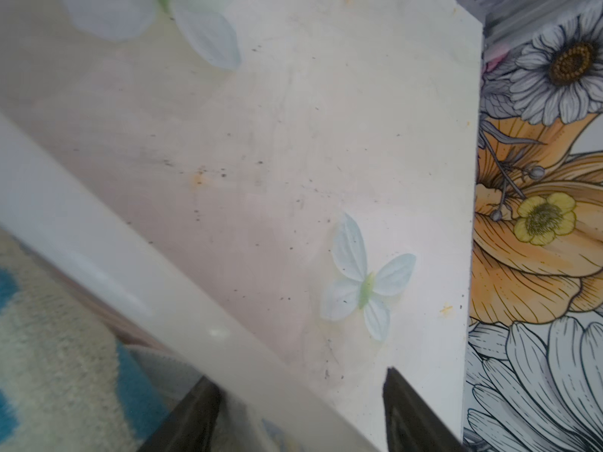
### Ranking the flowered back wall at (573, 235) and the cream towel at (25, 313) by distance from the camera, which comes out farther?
flowered back wall

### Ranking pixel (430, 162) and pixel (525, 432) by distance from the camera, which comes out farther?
pixel (525, 432)

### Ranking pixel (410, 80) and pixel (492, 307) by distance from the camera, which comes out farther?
pixel (492, 307)

